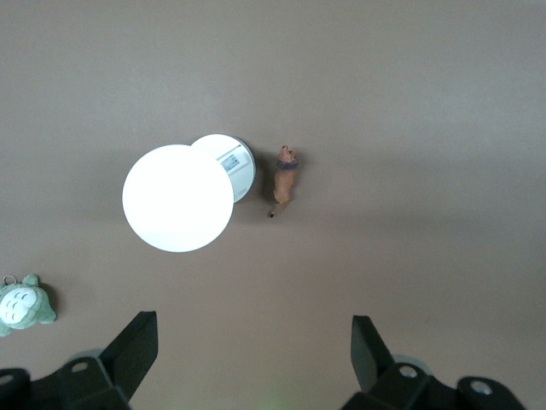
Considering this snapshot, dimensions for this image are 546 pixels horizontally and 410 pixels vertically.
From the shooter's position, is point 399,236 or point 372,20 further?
point 399,236

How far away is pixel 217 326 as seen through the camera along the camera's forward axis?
64.4cm

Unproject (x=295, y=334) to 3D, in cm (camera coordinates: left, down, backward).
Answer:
(-3.9, 24.5, -64.4)

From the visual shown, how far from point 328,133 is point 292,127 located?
6.3cm

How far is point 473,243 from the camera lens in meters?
0.597

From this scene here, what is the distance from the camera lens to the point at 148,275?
62.2 cm

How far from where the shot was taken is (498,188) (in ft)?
1.882

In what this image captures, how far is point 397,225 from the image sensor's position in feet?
1.941

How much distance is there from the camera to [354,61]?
1.741 ft

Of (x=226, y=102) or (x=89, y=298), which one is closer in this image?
(x=226, y=102)

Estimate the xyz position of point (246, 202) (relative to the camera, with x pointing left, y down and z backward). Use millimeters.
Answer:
(51, -12, -587)

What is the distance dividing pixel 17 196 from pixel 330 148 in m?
0.565

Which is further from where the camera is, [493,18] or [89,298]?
[89,298]

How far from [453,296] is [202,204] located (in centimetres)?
52.1

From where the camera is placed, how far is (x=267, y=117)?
1.814ft

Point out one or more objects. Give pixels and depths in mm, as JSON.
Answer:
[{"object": "container", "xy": [239, 162], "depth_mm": 543}, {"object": "grey-green plush", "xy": [23, 305], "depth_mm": 581}]

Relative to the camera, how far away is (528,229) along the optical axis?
0.590 metres

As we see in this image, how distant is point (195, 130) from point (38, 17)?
11.76 inches
